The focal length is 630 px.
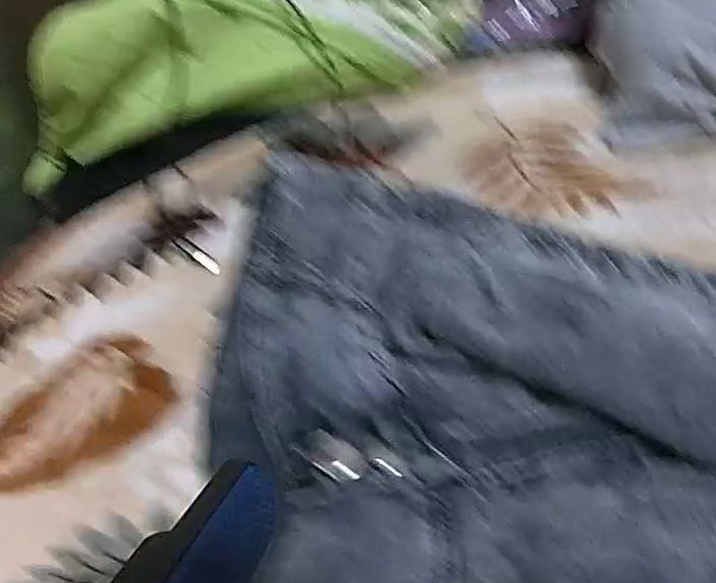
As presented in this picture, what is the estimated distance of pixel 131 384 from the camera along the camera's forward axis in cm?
33.7

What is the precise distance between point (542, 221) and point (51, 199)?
18.71 inches

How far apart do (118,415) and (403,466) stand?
6.82 inches

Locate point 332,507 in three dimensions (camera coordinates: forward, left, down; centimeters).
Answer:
(22.0, 1.2, 7.8)

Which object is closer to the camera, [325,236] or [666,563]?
[666,563]

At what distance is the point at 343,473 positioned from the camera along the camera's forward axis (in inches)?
8.89

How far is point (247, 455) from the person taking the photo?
0.26 m

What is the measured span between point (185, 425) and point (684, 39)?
441mm

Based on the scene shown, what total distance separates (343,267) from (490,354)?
94 millimetres

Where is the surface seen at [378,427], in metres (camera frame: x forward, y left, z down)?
(0.248, -0.007, 0.054)

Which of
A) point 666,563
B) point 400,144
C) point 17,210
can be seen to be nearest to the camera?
point 666,563

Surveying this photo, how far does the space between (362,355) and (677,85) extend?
33.9cm

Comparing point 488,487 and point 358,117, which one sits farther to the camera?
point 358,117

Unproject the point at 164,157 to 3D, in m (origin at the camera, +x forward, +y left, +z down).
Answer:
(0.514, 0.170, -0.111)

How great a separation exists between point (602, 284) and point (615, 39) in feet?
1.04

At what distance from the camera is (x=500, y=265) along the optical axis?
0.934 ft

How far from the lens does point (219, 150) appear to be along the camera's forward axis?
1.650 ft

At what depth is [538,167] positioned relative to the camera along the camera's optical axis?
445 mm

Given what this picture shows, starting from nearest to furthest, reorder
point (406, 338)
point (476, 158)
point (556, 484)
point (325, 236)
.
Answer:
point (556, 484) → point (406, 338) → point (325, 236) → point (476, 158)

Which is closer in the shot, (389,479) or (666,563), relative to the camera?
(666,563)

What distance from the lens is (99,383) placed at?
342 mm

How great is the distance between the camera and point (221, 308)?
1.292 ft

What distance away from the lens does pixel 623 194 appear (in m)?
0.40
